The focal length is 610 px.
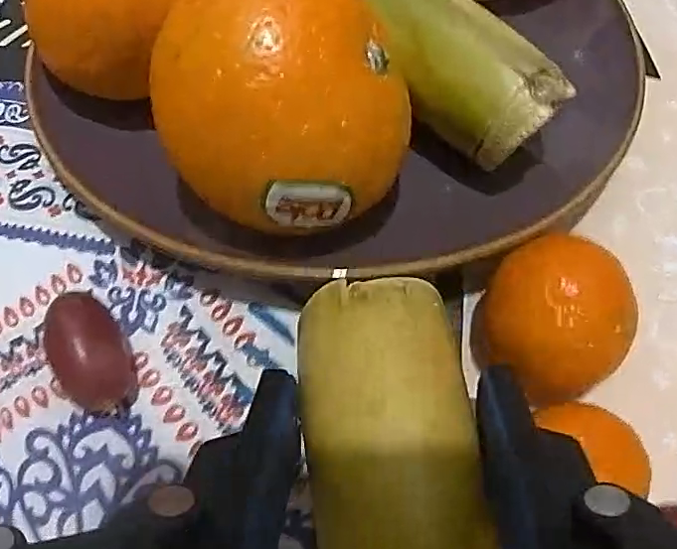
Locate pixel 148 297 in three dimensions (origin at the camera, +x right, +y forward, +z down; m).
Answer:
(-0.047, 0.146, 0.006)

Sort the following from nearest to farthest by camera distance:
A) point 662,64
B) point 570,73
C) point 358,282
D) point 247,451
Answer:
point 247,451 → point 358,282 → point 570,73 → point 662,64

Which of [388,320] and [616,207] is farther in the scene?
[616,207]

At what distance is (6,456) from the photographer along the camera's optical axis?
123mm

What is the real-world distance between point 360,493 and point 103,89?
0.394 feet

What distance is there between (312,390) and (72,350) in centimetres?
5.5

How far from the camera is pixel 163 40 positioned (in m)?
0.11

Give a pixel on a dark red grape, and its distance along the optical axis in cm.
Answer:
(89,353), 12.6 cm

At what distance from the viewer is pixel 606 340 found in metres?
0.12

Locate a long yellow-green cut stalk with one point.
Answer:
[411,545]

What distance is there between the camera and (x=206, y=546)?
0.07 metres

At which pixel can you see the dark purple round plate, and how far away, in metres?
[599, 59], 0.170 metres

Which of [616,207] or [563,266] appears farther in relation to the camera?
[616,207]

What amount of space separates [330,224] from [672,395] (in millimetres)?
96

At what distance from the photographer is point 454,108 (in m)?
0.14

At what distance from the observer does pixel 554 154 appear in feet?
0.51

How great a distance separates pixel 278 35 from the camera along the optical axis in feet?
0.35

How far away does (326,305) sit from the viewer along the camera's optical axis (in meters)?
0.12

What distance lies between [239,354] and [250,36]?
71 mm

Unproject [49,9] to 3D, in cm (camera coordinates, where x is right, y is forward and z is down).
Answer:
(-7.5, 13.3, -6.6)
